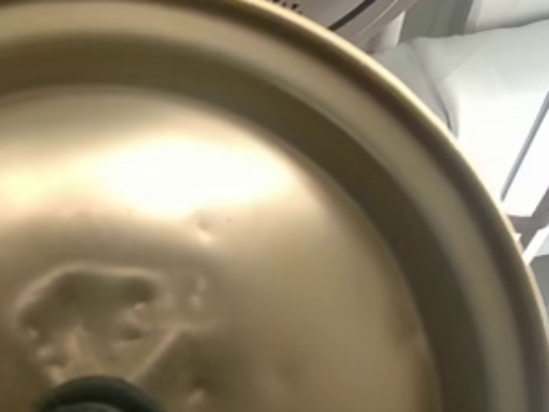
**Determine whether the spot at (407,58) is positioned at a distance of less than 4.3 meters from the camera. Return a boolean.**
True

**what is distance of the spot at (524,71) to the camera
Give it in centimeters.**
Its depth is about 250.5 centimeters.

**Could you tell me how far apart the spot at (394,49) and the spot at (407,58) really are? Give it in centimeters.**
I'd say 5.8 centimeters.

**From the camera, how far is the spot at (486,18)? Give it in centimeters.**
252.4 centimeters from the camera.

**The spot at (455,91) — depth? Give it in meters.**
It's roughly 2.458 meters from the lens.

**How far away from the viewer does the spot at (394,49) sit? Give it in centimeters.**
257.2 centimeters or so.

